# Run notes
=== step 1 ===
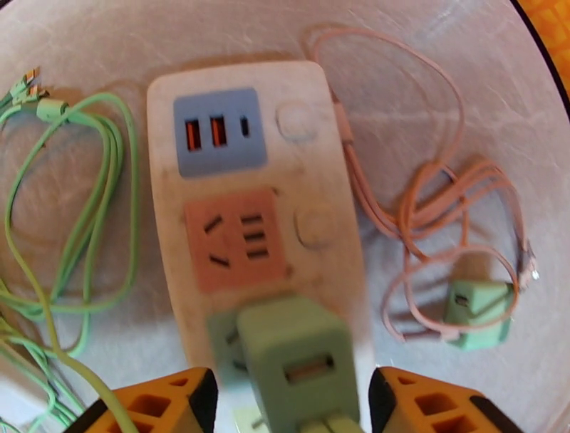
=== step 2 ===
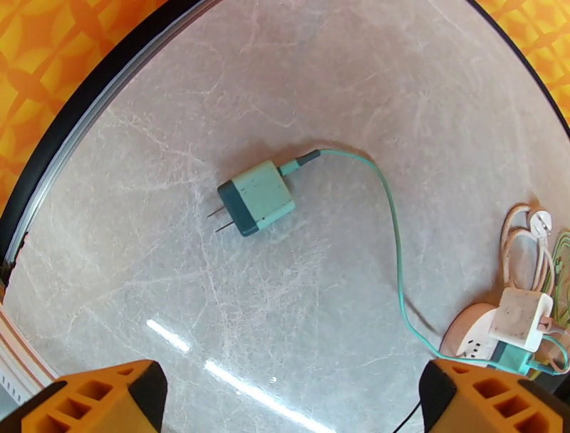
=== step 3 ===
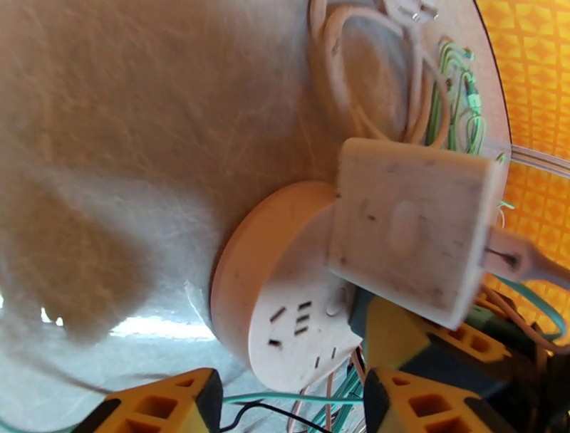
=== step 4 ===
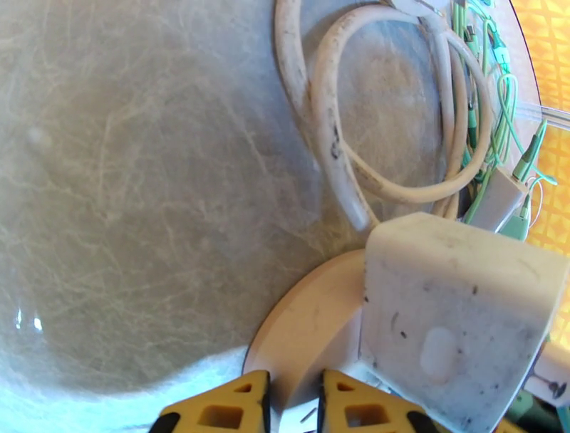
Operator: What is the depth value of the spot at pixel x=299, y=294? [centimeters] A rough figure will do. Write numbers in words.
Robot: ten centimetres
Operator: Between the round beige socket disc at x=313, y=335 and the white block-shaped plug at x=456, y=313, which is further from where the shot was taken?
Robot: the round beige socket disc
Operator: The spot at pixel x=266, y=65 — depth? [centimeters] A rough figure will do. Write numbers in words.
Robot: eight centimetres
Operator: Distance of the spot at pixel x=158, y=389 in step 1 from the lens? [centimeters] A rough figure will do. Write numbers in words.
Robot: seven centimetres
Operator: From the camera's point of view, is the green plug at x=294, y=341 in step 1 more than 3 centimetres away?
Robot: yes
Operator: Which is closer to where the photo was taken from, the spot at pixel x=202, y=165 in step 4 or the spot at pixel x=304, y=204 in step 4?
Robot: the spot at pixel x=202, y=165 in step 4
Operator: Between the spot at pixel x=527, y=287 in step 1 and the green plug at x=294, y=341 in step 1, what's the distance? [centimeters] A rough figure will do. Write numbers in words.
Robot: twenty-three centimetres
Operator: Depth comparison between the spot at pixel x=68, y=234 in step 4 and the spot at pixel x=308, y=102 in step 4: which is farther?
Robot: the spot at pixel x=308, y=102 in step 4
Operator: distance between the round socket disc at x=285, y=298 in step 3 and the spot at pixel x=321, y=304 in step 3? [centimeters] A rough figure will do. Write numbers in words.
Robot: two centimetres
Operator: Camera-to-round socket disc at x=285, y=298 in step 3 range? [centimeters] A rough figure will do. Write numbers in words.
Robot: eleven centimetres
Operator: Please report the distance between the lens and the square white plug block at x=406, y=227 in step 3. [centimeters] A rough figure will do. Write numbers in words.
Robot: nine centimetres
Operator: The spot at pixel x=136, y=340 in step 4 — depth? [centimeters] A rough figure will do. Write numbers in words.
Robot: eight centimetres
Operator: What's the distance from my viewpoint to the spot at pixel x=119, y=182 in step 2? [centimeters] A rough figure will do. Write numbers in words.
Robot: twenty-one centimetres
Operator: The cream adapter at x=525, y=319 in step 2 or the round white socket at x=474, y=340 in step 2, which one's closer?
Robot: the cream adapter
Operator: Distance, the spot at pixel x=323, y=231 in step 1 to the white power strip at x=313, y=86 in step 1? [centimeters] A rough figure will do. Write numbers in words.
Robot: six centimetres
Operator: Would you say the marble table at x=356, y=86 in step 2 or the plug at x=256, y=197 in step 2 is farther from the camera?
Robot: the marble table
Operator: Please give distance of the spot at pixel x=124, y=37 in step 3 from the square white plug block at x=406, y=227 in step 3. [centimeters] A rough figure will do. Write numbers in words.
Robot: eleven centimetres
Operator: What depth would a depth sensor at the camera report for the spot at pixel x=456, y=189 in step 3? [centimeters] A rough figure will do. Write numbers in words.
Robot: eight centimetres
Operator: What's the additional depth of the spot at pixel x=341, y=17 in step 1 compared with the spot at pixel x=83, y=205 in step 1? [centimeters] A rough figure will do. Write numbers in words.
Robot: three centimetres
